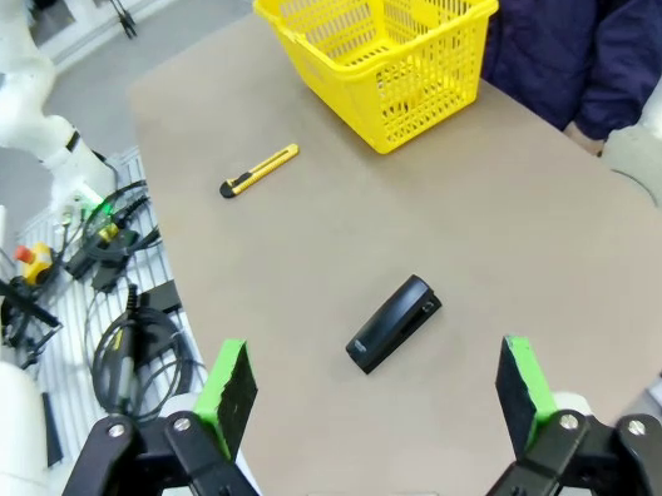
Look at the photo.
Estimate the physical length of the black stapler at (414, 302) from the picture. I need it in inches.
4.5
Between the yellow basket at (414, 56) and the black stapler at (414, 302), what's the distance? I need it in inches.
11.9
How far back from the lens is the yellow basket at (414, 56)? I need it in inches.
21.8
